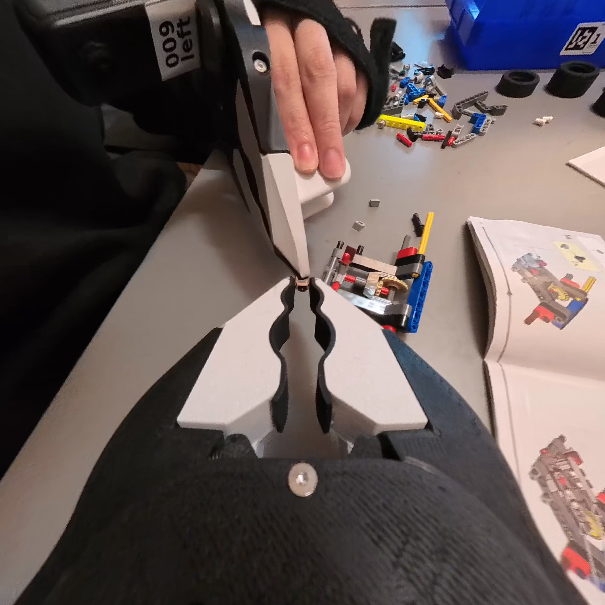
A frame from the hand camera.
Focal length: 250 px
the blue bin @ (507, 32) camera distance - 33 centimeters.
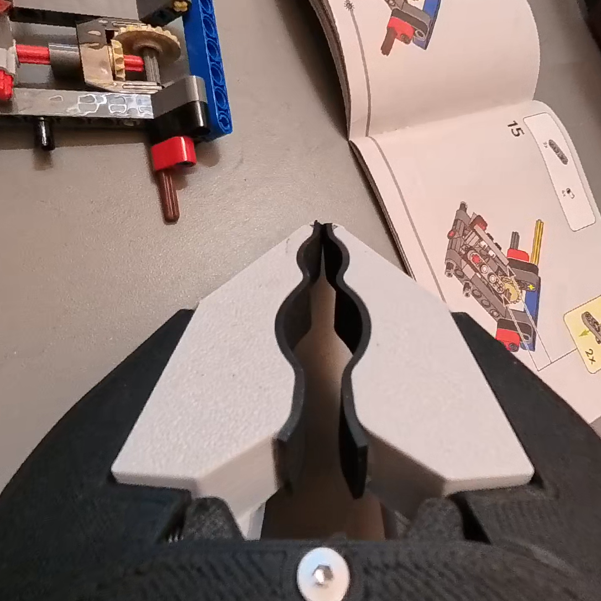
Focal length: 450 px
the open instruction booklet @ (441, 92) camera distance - 18 centimeters.
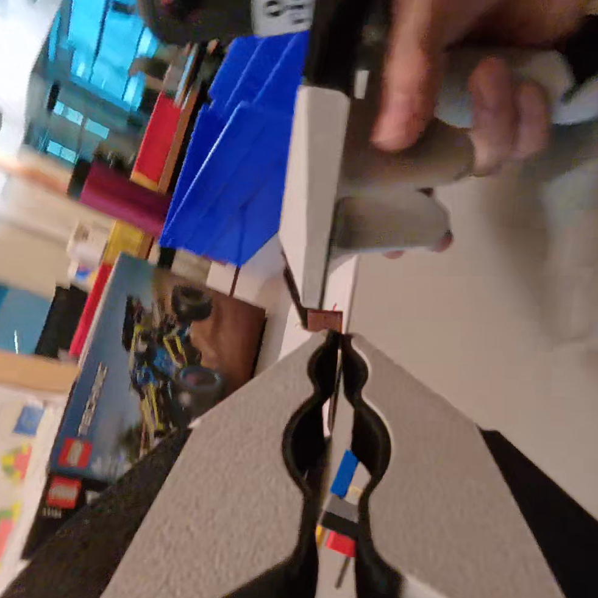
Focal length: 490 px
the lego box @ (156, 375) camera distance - 43 centimeters.
